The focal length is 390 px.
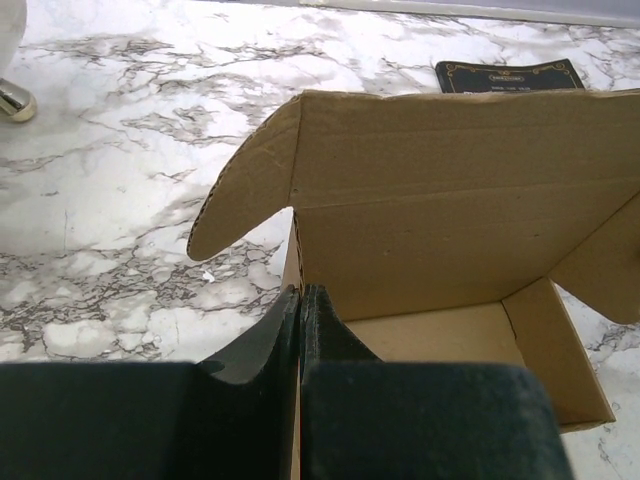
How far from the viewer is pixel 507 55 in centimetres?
44.3

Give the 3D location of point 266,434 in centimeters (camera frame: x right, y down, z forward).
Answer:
(-0.8, 2.7, 5.5)

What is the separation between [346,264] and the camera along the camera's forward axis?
18.9 centimetres

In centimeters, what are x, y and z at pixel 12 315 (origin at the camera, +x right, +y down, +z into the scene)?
(-18.7, 4.2, 23.3)

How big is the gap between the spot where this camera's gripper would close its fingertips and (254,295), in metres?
0.12

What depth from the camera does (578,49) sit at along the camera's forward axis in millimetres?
474

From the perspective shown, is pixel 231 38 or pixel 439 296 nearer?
pixel 439 296

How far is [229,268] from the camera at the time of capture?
0.886 ft

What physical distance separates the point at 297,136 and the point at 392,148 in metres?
0.03

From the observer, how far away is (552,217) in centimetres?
18.2

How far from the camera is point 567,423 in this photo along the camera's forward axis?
23.0 centimetres

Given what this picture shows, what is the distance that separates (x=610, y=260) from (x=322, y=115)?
0.18 meters

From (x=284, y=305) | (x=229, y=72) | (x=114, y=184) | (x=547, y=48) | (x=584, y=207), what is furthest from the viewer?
(x=547, y=48)

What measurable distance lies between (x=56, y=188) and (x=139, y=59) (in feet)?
0.47

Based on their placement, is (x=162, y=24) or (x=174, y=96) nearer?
(x=174, y=96)

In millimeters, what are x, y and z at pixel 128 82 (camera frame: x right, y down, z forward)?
(-166, -138, 330)

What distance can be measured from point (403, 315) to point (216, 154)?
0.19 meters

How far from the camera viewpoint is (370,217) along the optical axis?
156 millimetres

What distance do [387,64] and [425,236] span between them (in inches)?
11.23

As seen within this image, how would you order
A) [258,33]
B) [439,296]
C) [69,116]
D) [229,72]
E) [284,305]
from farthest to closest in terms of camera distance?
[258,33] > [229,72] > [69,116] > [439,296] > [284,305]

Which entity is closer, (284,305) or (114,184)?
(284,305)

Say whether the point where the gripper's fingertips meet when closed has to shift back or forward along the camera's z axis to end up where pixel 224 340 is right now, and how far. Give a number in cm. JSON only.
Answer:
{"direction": "forward", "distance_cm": 9.8}

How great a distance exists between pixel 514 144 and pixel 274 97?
0.26 meters

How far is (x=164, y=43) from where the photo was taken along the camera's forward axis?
359mm

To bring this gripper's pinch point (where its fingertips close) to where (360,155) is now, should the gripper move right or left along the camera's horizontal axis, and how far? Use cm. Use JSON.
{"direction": "right", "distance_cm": 1.9}

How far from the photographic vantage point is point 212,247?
0.13m

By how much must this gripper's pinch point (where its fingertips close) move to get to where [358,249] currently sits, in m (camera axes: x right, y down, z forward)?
(0.023, -0.017, 0.028)
